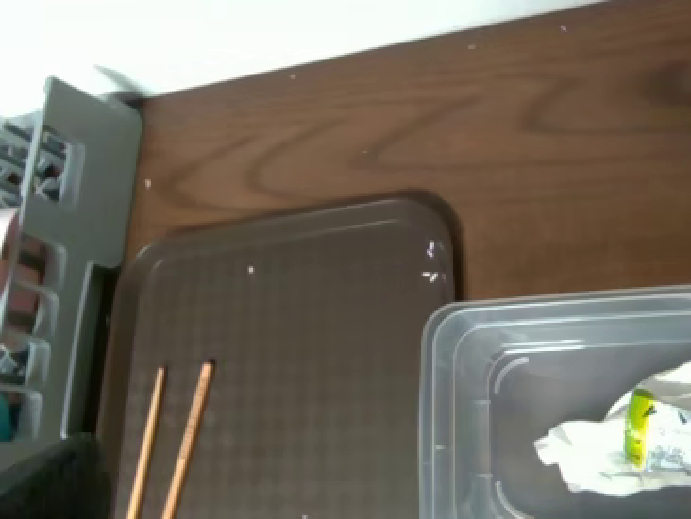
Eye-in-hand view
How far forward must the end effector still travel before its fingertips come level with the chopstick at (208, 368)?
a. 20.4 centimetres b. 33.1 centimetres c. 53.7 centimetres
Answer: b.
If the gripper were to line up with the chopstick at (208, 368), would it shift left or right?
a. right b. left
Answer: b.
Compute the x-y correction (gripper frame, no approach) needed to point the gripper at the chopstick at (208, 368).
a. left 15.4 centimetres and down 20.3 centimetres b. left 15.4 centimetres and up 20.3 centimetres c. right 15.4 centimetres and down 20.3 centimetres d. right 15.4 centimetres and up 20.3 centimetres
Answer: a.
